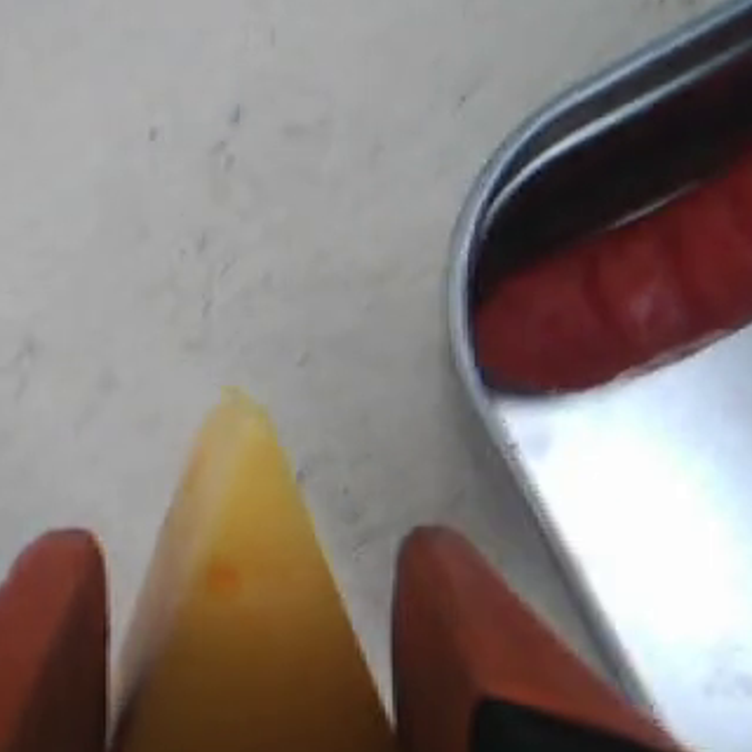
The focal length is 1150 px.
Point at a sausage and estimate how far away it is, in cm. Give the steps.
Position in the image: (687, 252)
Endpoints: (673, 200), (744, 327)
Size in the image = sqrt((744 - 673)**2 + (327 - 200)**2) = 145 px
True size ~ 2.7 cm
Distance from the camera = focal length * true size / size in the image = 1150 * 2.7 / 145 = 21.4 cm
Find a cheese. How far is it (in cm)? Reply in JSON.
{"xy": [252, 722], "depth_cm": 10.9}
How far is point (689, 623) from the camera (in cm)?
22.7
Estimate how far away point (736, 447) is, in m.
0.23
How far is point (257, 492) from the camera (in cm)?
11.3
